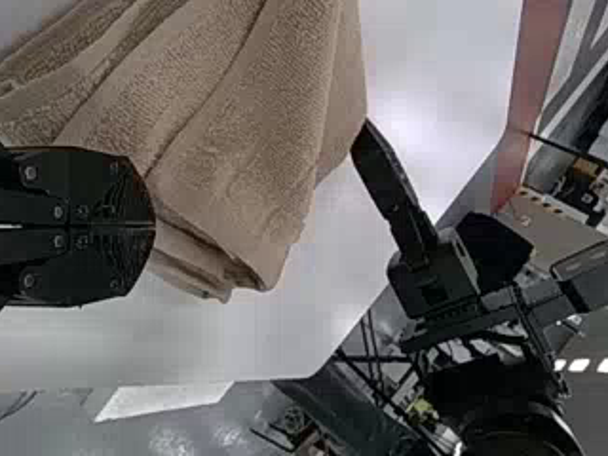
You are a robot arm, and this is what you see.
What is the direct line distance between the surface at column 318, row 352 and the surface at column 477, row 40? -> 52.6 cm.
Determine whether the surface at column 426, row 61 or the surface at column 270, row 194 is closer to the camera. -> The surface at column 270, row 194.
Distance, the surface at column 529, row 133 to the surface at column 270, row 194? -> 493.6 cm.
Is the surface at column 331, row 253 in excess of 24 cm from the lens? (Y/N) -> Y.
